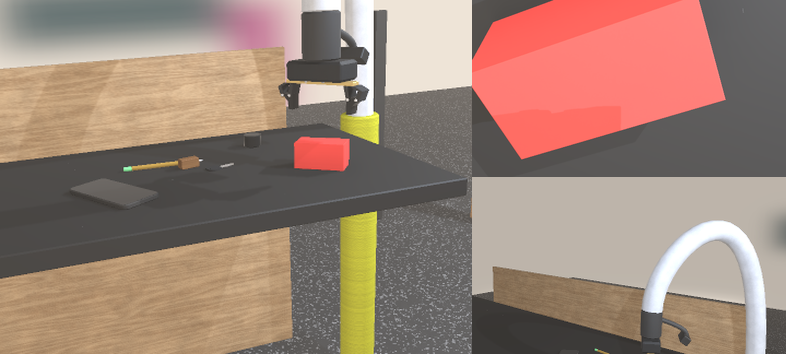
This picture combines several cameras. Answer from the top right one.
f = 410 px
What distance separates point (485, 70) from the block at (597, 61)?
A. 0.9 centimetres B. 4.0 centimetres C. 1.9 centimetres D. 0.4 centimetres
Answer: B. 4.0 centimetres
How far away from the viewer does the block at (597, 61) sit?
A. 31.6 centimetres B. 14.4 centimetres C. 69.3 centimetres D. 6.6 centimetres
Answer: B. 14.4 centimetres
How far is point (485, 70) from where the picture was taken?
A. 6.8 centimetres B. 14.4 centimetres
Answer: B. 14.4 centimetres
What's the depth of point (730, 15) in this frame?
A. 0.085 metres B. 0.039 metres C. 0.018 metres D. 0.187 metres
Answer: D. 0.187 metres
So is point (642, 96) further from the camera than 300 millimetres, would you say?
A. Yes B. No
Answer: B. No
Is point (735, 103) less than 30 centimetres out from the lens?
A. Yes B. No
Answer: A. Yes
